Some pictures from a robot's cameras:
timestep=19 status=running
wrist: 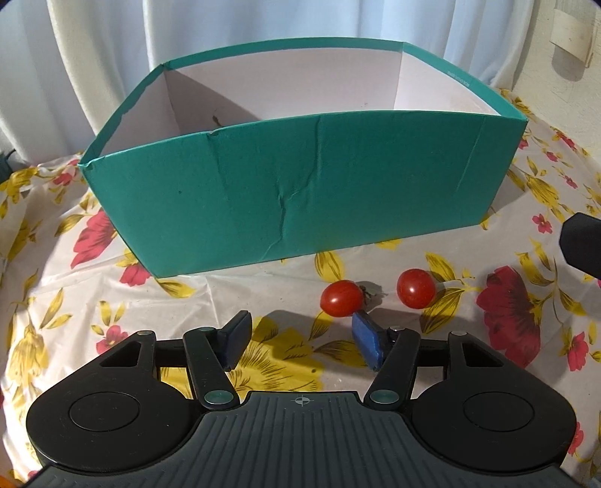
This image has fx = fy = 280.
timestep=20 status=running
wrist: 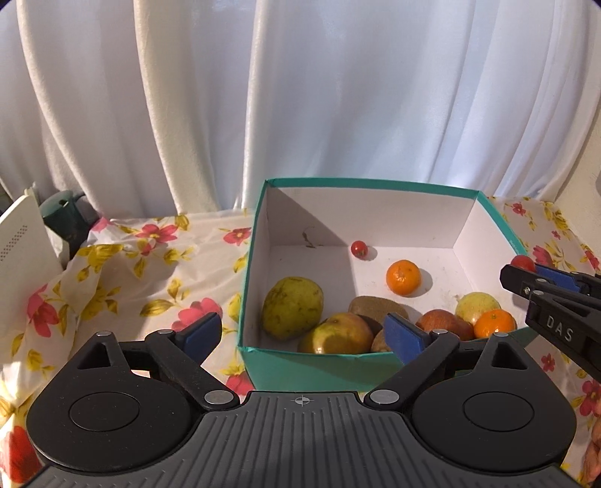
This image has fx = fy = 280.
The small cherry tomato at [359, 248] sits 0.37 meters from the camera.
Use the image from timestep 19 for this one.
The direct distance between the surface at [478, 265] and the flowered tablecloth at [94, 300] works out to 0.32 meters.
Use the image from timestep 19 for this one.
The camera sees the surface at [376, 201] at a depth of 0.17 meters.
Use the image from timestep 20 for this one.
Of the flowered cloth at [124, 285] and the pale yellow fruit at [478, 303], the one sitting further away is the flowered cloth.
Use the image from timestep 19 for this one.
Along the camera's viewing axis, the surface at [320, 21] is 0.31 meters out.
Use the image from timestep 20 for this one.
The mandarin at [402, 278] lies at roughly 0.31 meters from the camera.
